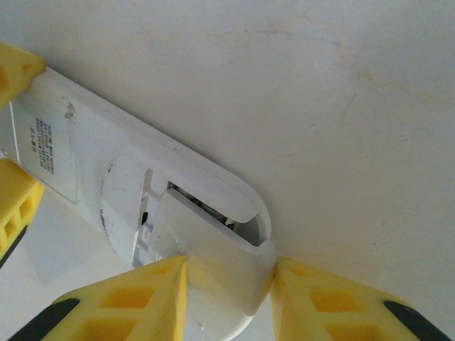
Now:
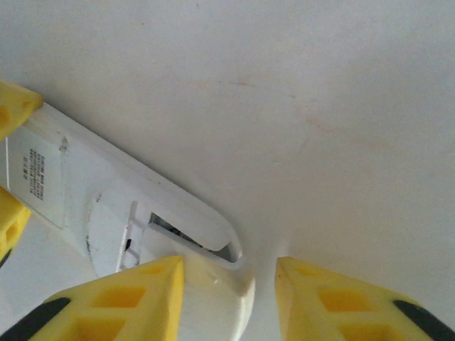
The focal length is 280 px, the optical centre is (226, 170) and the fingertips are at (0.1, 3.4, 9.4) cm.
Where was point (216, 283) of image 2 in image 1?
[234, 268]
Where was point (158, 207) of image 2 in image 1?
[175, 175]
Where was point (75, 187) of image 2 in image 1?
[85, 159]
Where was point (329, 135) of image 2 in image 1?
[383, 90]
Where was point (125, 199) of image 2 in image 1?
[139, 168]
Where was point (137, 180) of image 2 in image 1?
[152, 148]
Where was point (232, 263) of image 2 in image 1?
[256, 246]
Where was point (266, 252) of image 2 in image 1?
[298, 232]
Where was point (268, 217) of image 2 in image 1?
[302, 192]
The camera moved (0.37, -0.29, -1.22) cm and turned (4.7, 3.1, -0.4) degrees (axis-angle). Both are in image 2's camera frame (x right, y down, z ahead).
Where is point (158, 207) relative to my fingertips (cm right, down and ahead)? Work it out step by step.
In image 1: (175, 175)
Lens distortion: small
With the camera's turn undone = (175, 175) rotated by (-4.7, -3.1, 0.4) degrees = (159, 198)
Shift in y = 198 − 207 = -9 px, too small to triangulate
Depth by eye ≈ 10.0 cm
Right of the camera = (x − centre x) × depth / focal length = (158 − 226) × 10.0 / 280 = -2.4 cm
Down from the camera = (y − centre y) × depth / focal length = (207 − 170) × 10.0 / 280 = 1.3 cm
Offset = (right, down, depth) − fingertips = (-2.4, 1.3, 10.0) − (0.1, 3.4, 9.4) = (-2.5, -2.1, 0.6) cm
Is that point where the fingertips would close? maybe
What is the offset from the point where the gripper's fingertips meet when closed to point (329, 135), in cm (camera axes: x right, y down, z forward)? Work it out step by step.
In image 1: (383, 90)
Lens distortion: small
With the camera's turn undone = (383, 90) rotated by (-4.7, -3.1, 0.4) degrees = (361, 117)
Shift in x = 361 − 329 = 32 px
Pixels from centre = 361 − 226 = 135 px
Depth = (focal length × move right − pixels from centre × move ahead) / shift = (280 × 0.37 − 135 × (-1.22)) / 32 = (103.6 − (-164.7)) / 32 = 268.3 / 32 = 8.4 cm
Right of the camera = (x − centre x) × depth / focal length = (329 − 226) × 8.4 / 280 = 3.1 cm
Down from the camera = (y − centre y) × depth / focal length = (135 − 170) × 8.4 / 280 = -1.1 cm
Offset = (right, down, depth) − fingertips = (3.1, -1.1, 8.4) − (0.1, 3.4, 9.4) = (3.0, -4.5, -1.0) cm
Is that point where the fingertips would close? no
